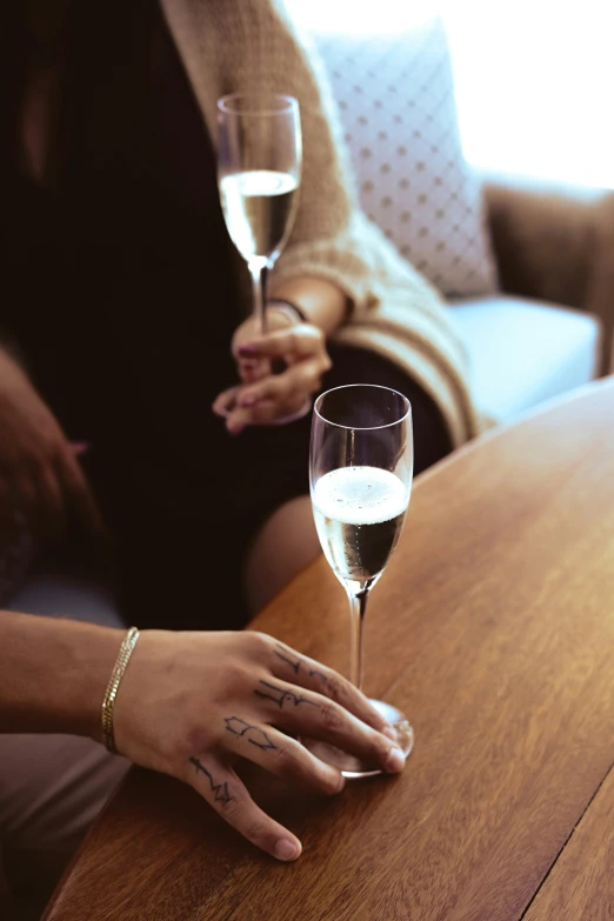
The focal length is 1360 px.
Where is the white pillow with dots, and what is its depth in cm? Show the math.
Location: (411, 152)
Opposite edges: (371, 34), (465, 295)
Size in the image = sqrt((465 - 371)^2 + (295 - 34)^2) = 277 px
Actual size: about 36.2 cm
Depth = focal length * actual size / size in the image = 1360 * 36.2 / 277 = 177.7 cm
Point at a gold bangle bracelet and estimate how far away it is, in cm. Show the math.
Location: (114, 687)
Opposite edges: (105, 745), (131, 627)
Size in the image = sqrt((131 - 105)^2 + (745 - 627)^2) = 121 px
Actual size: about 6.9 cm
Depth = focal length * actual size / size in the image = 1360 * 6.9 / 121 = 77.6 cm
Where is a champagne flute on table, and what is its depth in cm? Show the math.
Location: (359, 514)
Opposite edges: (359, 384), (359, 775)
Size in the image = 775 - 384 = 391 px
Actual size: about 21.2 cm
Depth = focal length * actual size / size in the image = 1360 * 21.2 / 391 = 73.7 cm
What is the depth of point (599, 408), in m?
1.155
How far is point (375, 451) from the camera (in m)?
0.727
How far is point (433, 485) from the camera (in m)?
1.033
